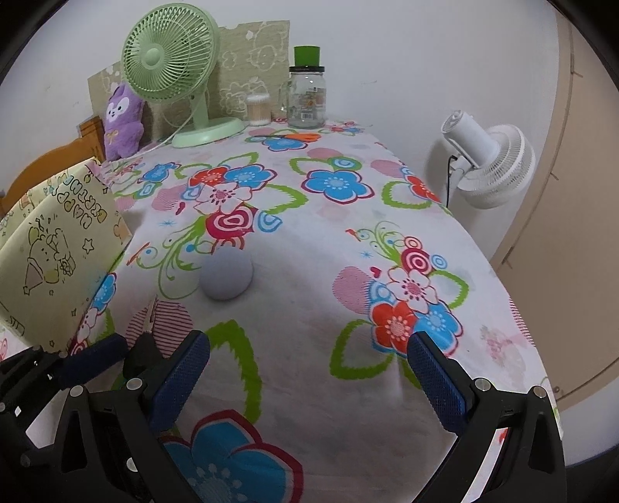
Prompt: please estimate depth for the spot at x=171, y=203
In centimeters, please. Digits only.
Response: 23.9

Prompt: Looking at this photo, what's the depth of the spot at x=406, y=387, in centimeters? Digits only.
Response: 11.1

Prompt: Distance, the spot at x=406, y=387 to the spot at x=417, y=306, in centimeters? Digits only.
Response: 5.8

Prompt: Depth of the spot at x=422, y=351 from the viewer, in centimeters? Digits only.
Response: 9.2

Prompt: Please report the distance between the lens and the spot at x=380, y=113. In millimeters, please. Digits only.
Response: 542

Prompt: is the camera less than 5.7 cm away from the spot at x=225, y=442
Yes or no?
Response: no

